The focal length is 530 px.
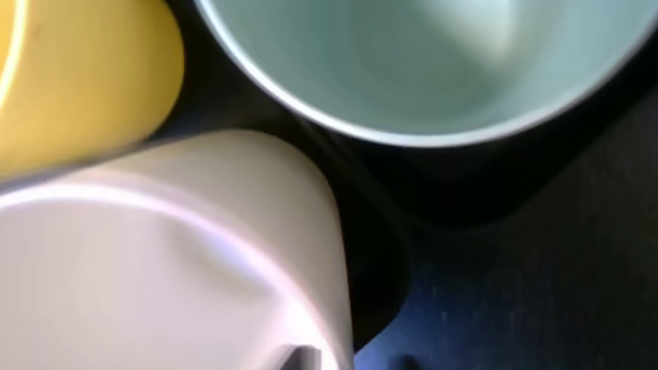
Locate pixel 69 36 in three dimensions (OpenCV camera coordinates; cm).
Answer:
(-4.6, -2.7, 9.6)

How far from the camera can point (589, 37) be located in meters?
0.10

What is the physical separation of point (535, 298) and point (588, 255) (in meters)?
0.02

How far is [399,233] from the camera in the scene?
16.8 centimetres

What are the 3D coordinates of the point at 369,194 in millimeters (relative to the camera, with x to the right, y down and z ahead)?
(13, 3, 169)

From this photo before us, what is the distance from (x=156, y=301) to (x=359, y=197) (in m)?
0.07

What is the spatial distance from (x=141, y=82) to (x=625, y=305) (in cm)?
15.6

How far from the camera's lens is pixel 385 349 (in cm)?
17.2

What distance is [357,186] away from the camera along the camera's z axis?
0.17 meters

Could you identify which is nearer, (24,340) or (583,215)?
(24,340)

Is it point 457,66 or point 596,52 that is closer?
point 596,52

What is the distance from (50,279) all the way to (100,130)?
0.04 meters

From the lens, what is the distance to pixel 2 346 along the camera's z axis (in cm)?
9.9

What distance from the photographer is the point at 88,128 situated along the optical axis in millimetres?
120

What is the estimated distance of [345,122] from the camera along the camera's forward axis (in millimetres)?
82

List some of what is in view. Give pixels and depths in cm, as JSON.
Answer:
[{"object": "white cup", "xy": [82, 321], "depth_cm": 11.4}, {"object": "mint cup", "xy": [434, 13], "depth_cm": 16.3}]

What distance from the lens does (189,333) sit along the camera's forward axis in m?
0.13

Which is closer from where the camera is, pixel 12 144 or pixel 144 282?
pixel 12 144
